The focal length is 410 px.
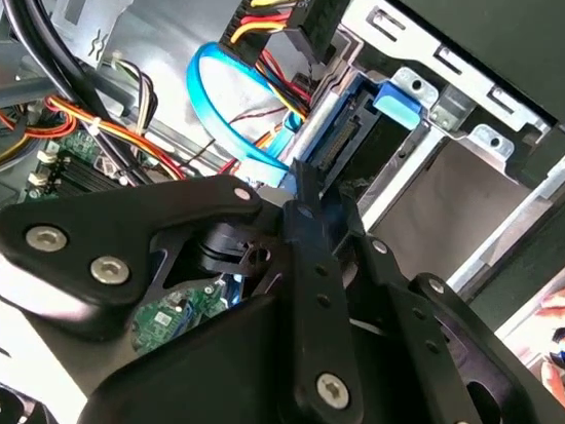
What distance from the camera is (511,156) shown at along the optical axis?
0.146 meters

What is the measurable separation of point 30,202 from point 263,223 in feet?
0.186

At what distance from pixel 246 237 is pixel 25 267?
5.5 centimetres

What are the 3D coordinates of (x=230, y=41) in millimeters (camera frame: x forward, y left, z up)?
(147, 19, 61)

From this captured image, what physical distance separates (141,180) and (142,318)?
0.170 m

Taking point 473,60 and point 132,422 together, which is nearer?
point 132,422

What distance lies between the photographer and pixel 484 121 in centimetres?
14.5

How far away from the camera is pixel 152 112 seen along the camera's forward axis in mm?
252

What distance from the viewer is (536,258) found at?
0.474ft

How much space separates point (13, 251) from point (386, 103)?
117 millimetres

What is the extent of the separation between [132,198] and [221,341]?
38mm

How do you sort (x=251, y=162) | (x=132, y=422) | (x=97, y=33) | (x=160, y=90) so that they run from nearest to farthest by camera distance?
(x=132, y=422) < (x=251, y=162) < (x=97, y=33) < (x=160, y=90)

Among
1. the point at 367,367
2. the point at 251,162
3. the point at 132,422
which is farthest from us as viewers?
the point at 251,162

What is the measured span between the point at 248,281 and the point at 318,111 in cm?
7.8

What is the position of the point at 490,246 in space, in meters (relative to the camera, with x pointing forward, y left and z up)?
(0.152, -0.079, -0.013)

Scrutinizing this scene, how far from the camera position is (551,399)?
88 mm

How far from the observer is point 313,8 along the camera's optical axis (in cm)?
10.9

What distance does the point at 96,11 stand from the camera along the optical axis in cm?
22.9

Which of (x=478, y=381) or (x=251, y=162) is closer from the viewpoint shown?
(x=478, y=381)

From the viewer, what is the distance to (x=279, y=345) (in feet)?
0.245

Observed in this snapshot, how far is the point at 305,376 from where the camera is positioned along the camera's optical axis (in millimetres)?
63

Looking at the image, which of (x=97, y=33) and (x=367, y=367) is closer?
(x=367, y=367)

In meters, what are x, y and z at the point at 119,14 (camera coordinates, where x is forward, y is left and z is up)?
(0.229, 0.091, 0.111)
